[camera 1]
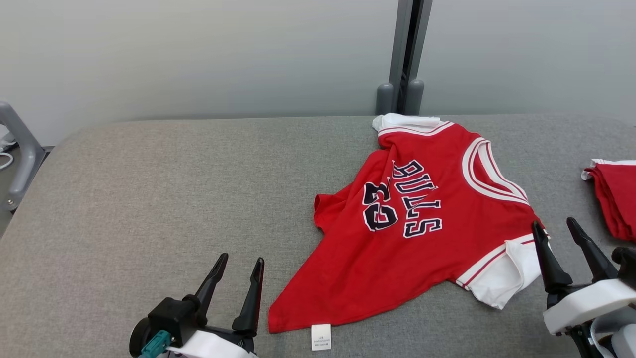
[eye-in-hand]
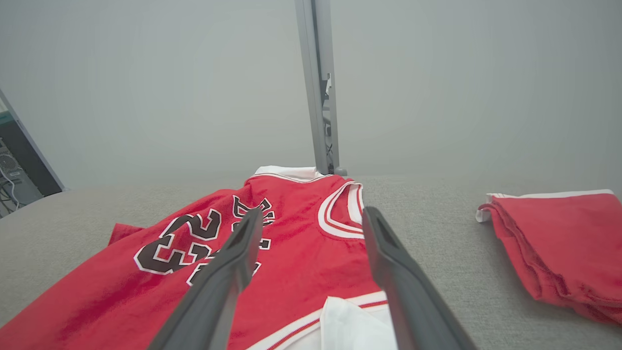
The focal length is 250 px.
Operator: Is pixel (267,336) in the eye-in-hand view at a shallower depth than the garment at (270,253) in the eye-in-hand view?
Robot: yes
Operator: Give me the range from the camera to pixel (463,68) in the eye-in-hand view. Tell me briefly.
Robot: Somewhere near 55 cm.
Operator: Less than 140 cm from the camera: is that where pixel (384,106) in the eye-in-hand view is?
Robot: yes
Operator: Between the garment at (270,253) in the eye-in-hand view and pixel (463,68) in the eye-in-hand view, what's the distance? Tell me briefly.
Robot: Roughly 59 cm in a straight line.
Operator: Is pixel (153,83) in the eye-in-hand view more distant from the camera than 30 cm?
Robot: yes
